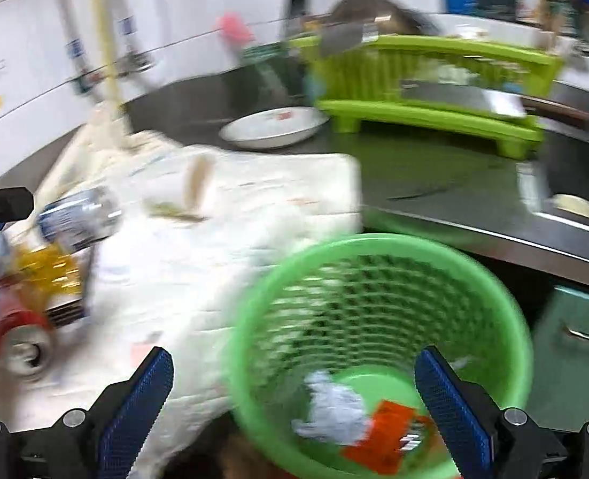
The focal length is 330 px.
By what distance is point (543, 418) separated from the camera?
37.8 centimetres

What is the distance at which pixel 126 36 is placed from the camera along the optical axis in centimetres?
57.2

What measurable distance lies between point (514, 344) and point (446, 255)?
124mm

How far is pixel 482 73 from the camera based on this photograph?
14.61 inches

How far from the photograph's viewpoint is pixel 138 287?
0.293 m

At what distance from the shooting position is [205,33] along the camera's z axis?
64.6 cm

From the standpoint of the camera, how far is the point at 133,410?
7.6 cm

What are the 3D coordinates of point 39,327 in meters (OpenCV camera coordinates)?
(-0.215, 0.070, 0.209)

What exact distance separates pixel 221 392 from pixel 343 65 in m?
0.488

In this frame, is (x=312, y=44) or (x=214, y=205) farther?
(x=312, y=44)

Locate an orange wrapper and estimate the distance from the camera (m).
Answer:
(389, 438), 0.368 m

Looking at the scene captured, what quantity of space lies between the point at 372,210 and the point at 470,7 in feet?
2.029

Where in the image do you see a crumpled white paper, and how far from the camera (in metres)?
(330, 411), 0.399 metres

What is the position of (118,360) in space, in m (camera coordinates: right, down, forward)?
(-0.142, 0.095, 0.225)

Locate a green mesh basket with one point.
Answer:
(378, 325)

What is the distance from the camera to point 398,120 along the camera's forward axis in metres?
0.491

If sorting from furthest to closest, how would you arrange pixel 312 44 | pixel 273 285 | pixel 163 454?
pixel 312 44, pixel 273 285, pixel 163 454

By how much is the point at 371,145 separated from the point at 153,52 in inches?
23.21

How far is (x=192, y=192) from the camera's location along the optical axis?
353mm

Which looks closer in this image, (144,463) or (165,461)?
(144,463)
